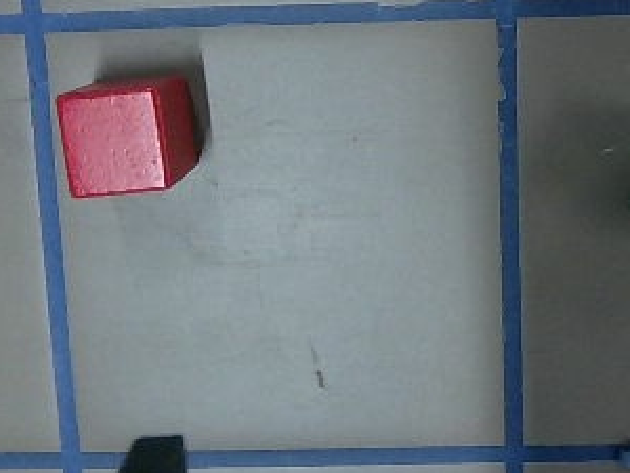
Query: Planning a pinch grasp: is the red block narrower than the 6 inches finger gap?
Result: Yes
